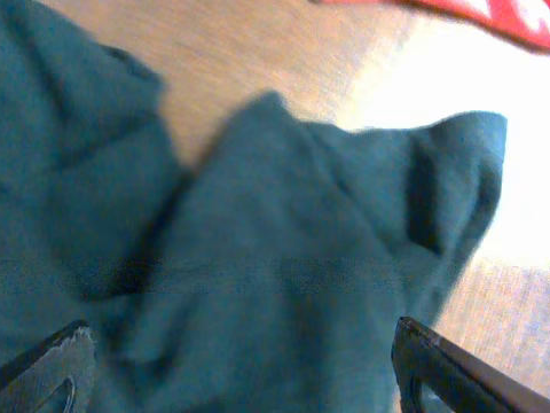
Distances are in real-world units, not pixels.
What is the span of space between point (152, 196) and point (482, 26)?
0.212 metres

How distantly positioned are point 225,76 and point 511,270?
187mm

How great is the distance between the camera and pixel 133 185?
18.8cm

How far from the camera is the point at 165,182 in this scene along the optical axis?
0.627 feet

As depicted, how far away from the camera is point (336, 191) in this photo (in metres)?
0.192

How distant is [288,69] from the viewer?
21.0cm

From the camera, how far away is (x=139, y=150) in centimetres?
18.9

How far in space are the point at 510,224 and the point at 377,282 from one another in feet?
0.281

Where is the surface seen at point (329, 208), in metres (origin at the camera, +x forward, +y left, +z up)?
(0.190, -0.027, -0.001)

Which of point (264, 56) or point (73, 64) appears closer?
point (73, 64)

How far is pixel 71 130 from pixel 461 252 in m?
0.210

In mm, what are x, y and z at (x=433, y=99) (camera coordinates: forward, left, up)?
(216, -89, 60)

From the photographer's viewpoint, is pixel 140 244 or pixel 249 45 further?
pixel 249 45

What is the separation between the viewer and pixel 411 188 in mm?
199

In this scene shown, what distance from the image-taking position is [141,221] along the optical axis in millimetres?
186

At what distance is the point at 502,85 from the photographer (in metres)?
0.221

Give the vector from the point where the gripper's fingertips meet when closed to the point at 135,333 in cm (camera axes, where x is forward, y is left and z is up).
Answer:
(5.0, 4.7, -1.7)

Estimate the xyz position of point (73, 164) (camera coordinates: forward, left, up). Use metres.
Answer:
(0.180, 0.101, 0.021)

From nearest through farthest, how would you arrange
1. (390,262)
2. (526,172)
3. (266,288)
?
(266,288) → (390,262) → (526,172)

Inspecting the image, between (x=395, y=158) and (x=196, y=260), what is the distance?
0.385ft

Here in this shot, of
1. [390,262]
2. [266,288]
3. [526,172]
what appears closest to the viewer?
[266,288]

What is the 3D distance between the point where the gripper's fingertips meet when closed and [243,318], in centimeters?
6.8

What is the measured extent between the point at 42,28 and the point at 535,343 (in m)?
0.290

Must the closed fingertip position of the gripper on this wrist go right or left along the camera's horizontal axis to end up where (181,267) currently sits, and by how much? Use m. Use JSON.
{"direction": "left", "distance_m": 0.033}

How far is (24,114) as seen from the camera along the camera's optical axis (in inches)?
6.38

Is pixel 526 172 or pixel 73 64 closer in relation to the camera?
pixel 73 64

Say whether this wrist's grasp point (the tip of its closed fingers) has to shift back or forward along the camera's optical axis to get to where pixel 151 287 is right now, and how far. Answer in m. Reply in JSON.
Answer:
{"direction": "forward", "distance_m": 0.059}
